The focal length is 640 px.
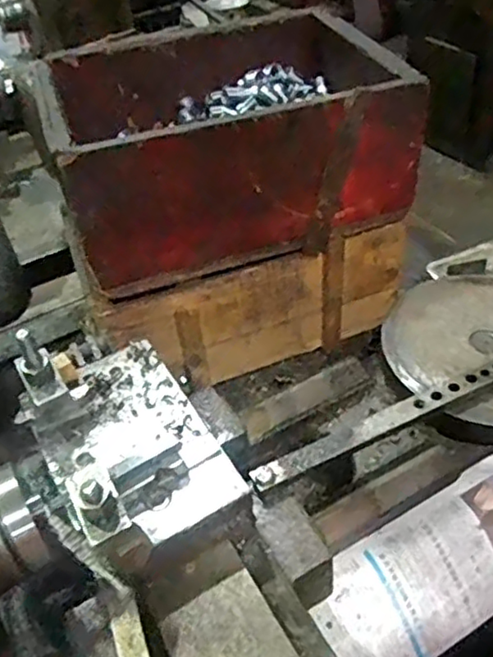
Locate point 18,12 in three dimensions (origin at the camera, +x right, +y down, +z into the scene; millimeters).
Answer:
(-413, -572, 1168)

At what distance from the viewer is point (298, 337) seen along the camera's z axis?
2.517ft

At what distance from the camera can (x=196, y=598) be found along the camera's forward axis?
0.42m

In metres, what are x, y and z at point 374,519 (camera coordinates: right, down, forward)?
(0.101, 0.150, 0.497)

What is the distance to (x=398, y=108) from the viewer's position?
59.8 centimetres

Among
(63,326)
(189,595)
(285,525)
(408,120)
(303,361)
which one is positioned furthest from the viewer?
(63,326)

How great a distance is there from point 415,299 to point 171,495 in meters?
0.32

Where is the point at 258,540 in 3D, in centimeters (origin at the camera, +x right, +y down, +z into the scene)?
(0.9, 15.4, 46.0)

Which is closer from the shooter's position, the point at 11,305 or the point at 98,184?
the point at 98,184

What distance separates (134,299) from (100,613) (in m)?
0.30

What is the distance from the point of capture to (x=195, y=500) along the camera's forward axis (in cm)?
43.3

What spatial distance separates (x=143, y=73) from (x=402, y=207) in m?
0.34

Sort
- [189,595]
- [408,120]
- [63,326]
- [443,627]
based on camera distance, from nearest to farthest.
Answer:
[189,595]
[443,627]
[408,120]
[63,326]

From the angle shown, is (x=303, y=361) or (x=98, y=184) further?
(x=303, y=361)

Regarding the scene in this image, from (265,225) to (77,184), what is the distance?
0.617ft

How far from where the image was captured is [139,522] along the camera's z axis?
0.42m

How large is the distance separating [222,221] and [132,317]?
0.437 ft

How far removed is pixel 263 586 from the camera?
1.431ft

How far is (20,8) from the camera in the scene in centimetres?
116.4

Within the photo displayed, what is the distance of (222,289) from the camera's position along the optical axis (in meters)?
0.67

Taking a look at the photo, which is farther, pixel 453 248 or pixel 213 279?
pixel 453 248

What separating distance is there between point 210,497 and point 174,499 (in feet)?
0.08

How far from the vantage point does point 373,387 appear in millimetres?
605
